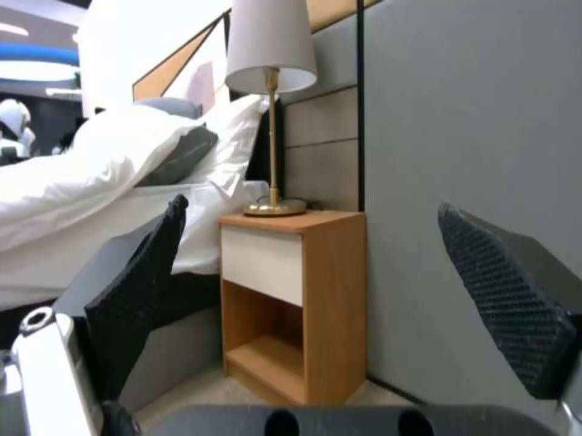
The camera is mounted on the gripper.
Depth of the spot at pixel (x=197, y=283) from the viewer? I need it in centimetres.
102
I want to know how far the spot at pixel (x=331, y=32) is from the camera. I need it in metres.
1.01
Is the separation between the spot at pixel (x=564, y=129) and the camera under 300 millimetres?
no
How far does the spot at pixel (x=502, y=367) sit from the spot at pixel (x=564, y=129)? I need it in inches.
17
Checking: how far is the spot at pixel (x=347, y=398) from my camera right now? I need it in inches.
35
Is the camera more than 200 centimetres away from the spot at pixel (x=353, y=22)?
no
